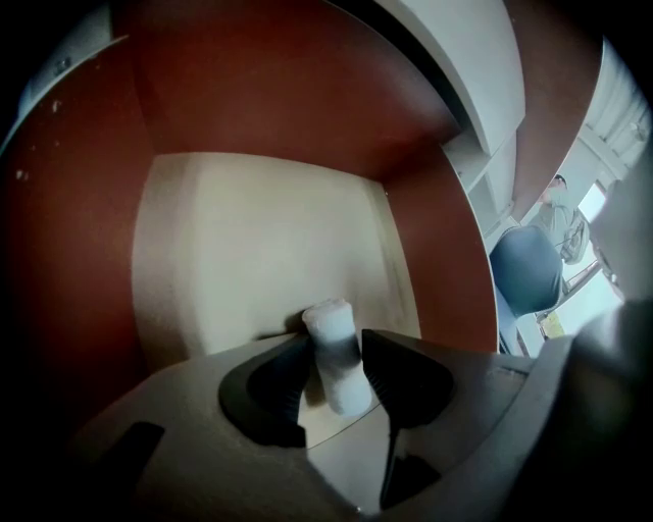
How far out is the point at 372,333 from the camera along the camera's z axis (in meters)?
0.081

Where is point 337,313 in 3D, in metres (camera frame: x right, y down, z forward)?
(0.004, 0.032, 0.089)

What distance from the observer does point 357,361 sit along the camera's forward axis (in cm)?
9.1

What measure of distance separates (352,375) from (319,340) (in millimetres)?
36

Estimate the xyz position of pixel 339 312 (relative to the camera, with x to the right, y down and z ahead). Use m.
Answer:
(0.006, 0.032, 0.090)

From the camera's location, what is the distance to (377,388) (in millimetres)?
73

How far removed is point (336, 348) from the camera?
87 millimetres

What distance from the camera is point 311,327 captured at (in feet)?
0.287

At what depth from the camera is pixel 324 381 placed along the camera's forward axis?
0.091m

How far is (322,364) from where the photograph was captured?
0.090 metres

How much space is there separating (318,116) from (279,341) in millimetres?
157

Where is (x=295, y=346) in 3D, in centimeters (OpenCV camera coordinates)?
(-1.7, 4.3, 7.0)

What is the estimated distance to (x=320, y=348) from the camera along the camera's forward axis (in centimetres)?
8.8

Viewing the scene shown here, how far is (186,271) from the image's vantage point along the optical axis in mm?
73
